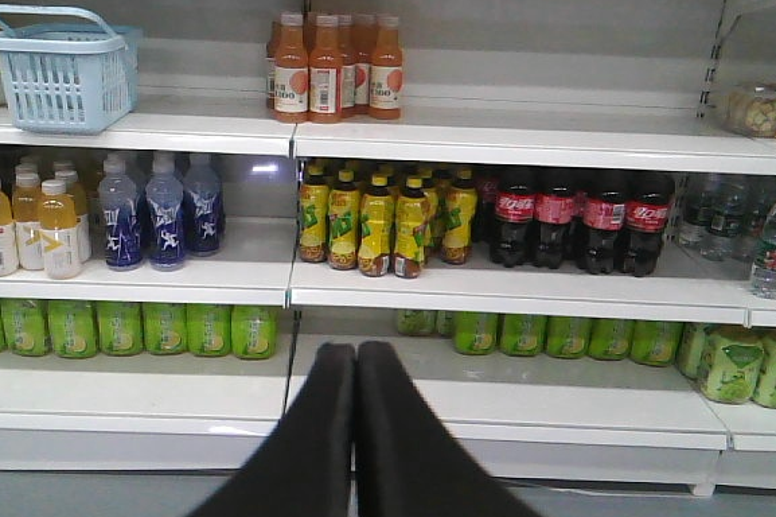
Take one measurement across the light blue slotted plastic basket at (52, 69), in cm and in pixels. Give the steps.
Actual size ≈ 24.3 cm
Edges: (0, 67), (136, 73)
Apparent size = √((136 - 0)² + (73 - 67)²) = 136 px
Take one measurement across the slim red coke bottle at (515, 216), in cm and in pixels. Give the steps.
Actual size ≈ 7.9 cm
Edges: (493, 214), (532, 219)
Apparent size = √((532 - 493)² + (219 - 214)²) = 39 px
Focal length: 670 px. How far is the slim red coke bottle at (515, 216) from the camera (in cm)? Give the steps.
Distance from the camera = focal length × actual size / apparent size = 670 × 7.9 / 39 = 135.7 cm
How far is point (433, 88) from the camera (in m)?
1.490
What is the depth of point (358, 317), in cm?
168.2
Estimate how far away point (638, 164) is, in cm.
118.8
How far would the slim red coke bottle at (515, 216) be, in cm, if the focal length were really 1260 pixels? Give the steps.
Distance from the camera = focal length × actual size / apparent size = 1260 × 7.9 / 39 = 255.2 cm
